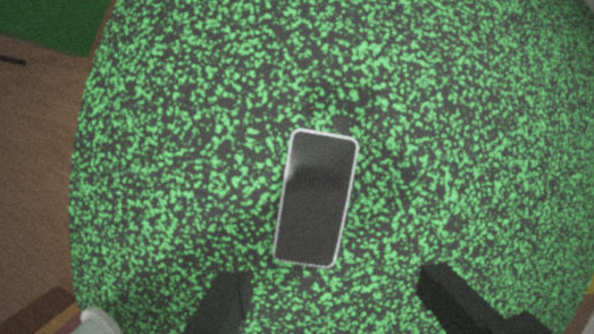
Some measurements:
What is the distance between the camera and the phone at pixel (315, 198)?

around 26.3 centimetres

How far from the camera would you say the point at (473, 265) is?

around 28.0 centimetres

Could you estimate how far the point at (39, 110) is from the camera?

around 105.6 centimetres

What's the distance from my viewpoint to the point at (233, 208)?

around 27.3 centimetres

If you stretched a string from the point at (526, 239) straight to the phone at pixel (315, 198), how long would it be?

around 36.2 centimetres

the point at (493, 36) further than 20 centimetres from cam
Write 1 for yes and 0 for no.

1

